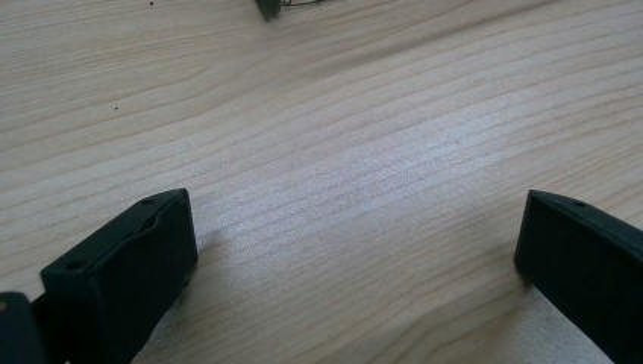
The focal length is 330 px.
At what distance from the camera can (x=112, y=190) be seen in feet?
0.350

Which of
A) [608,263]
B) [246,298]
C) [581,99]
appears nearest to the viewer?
[608,263]

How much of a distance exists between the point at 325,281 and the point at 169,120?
0.261 ft

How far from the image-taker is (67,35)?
0.138 meters

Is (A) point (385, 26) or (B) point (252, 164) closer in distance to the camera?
(B) point (252, 164)

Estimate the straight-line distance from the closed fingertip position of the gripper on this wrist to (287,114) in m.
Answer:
0.040

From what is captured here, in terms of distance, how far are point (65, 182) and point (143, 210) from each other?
0.057 meters

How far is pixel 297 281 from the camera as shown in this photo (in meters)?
0.094

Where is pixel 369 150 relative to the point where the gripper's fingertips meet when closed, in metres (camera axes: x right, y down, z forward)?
(0.007, -0.018, 0.000)

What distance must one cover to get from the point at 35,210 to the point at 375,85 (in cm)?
12.3

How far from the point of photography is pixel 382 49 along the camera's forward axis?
0.135m

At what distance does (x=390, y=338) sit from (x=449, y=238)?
3.4 cm

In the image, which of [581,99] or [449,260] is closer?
[449,260]

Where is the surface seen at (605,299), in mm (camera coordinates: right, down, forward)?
(55, 23, 63)

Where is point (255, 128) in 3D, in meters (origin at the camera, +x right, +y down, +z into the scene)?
(-0.024, -0.019, 0.117)

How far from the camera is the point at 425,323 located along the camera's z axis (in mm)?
90

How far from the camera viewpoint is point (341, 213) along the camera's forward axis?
0.104 meters

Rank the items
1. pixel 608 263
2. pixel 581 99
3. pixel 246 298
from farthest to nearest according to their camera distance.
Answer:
1. pixel 581 99
2. pixel 246 298
3. pixel 608 263

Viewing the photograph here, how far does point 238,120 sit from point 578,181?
0.387 feet

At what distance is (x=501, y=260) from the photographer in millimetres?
97

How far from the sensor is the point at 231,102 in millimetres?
123

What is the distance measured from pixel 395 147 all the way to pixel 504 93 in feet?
0.167

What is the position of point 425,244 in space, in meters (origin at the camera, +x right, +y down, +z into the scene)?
(0.031, 0.019, 0.099)

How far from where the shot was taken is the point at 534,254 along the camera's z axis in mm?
80

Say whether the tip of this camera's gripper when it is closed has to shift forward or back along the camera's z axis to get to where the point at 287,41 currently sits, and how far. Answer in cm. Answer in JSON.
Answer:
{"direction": "forward", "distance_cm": 2.3}

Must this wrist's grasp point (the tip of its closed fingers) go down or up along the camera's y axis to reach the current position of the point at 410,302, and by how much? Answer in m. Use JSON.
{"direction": "down", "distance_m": 0.026}

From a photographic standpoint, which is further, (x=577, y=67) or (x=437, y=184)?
(x=577, y=67)
